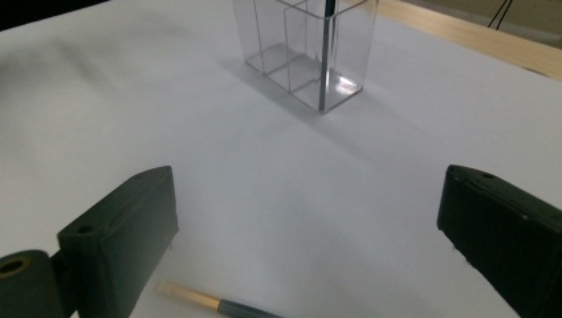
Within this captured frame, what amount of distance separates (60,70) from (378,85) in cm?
36.5

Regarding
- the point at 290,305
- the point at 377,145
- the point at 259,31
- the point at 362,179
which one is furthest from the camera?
the point at 259,31

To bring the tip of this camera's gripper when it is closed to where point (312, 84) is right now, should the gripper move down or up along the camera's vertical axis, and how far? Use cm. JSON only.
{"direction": "up", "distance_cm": 6.8}

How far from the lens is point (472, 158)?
209mm

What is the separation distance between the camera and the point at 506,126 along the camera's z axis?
0.743 ft

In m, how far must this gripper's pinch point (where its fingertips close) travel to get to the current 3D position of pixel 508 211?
0.06

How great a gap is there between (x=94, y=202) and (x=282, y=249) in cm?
14.5

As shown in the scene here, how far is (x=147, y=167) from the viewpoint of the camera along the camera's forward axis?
22.9 centimetres

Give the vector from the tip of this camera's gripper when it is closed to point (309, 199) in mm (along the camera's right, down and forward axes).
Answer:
(11, 22, 86)

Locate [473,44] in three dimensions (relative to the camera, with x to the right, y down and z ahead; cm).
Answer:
(23.1, -13.6, 34.1)

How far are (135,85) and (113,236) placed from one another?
0.30 metres

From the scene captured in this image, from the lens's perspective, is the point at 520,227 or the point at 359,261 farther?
the point at 359,261

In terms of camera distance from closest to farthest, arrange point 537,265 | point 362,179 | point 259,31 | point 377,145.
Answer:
1. point 537,265
2. point 362,179
3. point 377,145
4. point 259,31

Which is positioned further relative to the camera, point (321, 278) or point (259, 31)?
point (259, 31)

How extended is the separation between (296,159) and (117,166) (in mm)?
145

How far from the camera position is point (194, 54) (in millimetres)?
340

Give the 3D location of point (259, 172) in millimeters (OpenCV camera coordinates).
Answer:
(-16, 11, 217)

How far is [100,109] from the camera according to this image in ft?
0.94

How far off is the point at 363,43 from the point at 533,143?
14.7 cm

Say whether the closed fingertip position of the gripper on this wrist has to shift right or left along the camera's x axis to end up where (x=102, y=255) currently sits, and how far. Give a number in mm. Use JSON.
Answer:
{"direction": "left", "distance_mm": 41}

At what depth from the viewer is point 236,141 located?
241 mm

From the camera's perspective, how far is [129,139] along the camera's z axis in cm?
25.3

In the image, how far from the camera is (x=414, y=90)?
0.869ft

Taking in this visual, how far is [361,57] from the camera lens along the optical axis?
238mm

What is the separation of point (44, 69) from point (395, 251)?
428mm

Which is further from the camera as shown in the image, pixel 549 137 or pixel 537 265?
pixel 549 137

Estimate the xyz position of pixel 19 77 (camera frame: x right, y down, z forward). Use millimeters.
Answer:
(-309, -96, 339)
